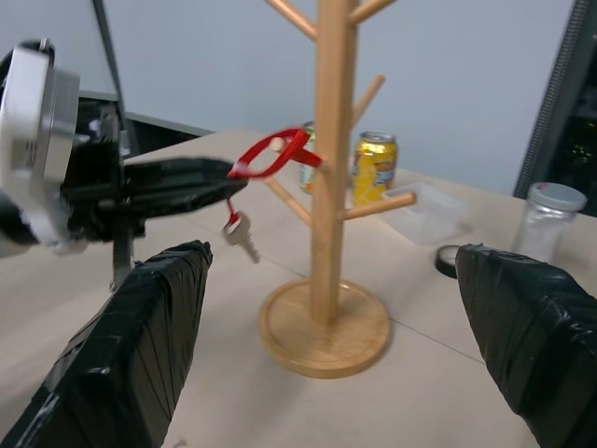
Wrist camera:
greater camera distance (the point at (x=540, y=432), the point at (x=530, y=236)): the point at (x=530, y=236)
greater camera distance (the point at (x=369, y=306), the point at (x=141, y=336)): the point at (x=369, y=306)
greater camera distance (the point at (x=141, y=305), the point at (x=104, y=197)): the point at (x=104, y=197)
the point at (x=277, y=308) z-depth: 14 in
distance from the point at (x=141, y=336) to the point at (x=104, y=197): 6 in
